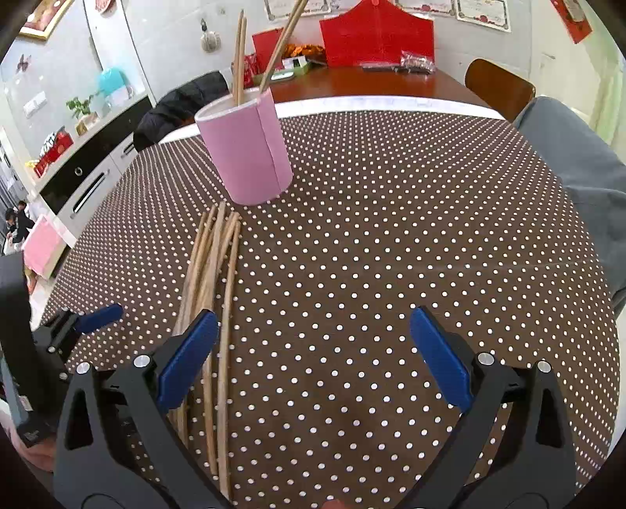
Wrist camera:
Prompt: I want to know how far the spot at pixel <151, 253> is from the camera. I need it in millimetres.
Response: I'd say 246 millimetres.

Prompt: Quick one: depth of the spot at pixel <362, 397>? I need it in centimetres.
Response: 12.9 centimetres from the camera.

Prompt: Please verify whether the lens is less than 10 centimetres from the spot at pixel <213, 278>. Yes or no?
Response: No

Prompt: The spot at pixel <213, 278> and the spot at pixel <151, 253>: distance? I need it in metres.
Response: It comes to 0.117 metres.

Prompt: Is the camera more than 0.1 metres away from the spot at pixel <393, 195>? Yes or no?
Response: Yes

